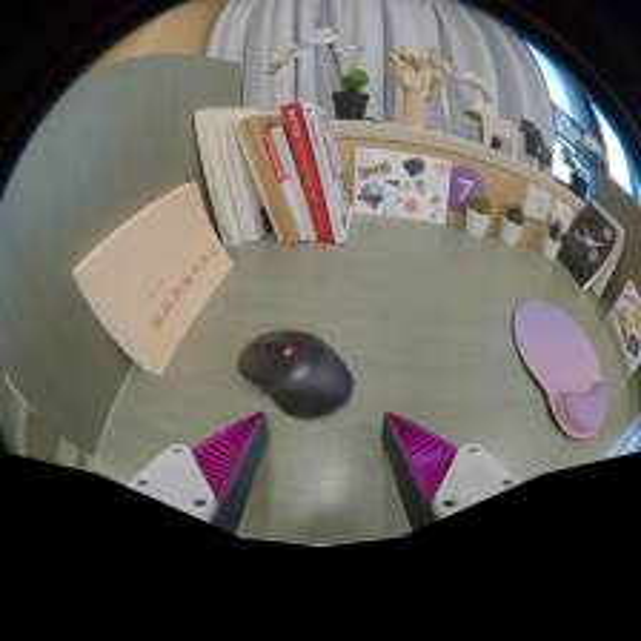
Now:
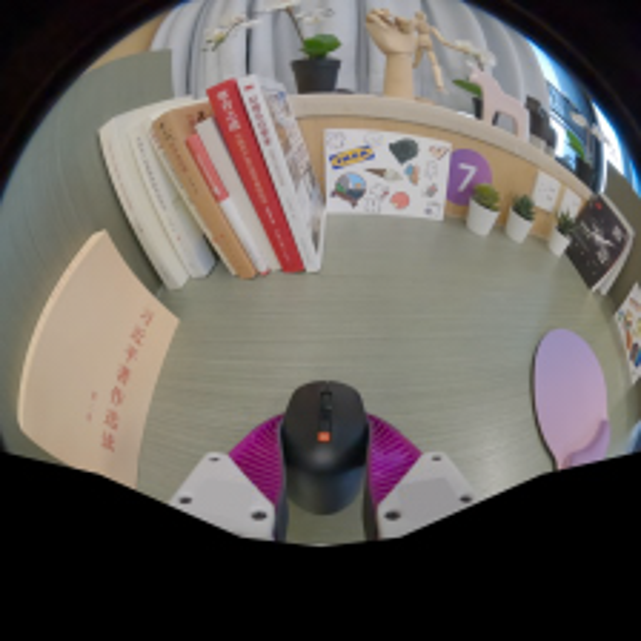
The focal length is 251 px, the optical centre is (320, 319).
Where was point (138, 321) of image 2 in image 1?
[206, 252]
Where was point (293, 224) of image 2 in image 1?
[329, 204]
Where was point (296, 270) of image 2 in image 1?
[327, 241]
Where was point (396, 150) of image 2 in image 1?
[408, 166]
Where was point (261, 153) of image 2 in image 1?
[313, 153]
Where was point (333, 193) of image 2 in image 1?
[359, 197]
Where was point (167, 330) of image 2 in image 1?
[224, 267]
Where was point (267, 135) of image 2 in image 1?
[318, 143]
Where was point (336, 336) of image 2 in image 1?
[353, 278]
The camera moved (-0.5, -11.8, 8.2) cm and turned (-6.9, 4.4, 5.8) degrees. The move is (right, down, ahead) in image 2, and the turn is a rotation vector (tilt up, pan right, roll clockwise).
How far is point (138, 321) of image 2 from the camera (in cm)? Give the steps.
Same point in image 1: (206, 252)
Lens distortion: too large to triangulate
Estimated depth ≈ 21.3 cm
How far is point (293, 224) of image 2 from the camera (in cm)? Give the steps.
Same point in image 1: (329, 204)
Lens distortion: too large to triangulate
Estimated depth ≈ 25.3 cm
